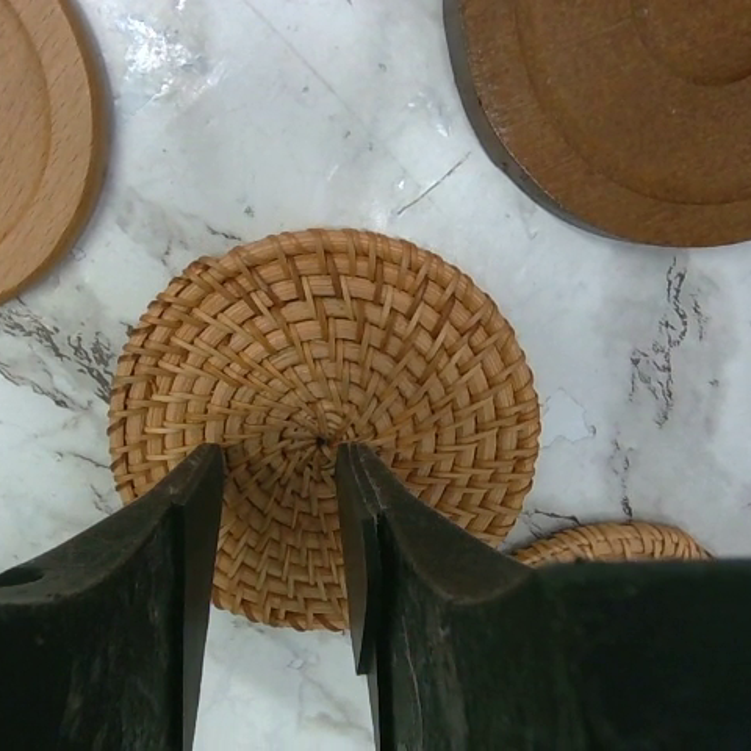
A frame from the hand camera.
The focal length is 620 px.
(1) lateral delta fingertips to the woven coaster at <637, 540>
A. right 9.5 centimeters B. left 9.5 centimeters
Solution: A
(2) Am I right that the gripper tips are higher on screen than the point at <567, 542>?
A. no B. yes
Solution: B
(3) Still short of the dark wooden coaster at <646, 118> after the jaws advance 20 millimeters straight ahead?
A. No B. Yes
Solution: B
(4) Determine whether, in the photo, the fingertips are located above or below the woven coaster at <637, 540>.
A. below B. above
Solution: B
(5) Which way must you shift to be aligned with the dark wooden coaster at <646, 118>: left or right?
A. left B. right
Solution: B
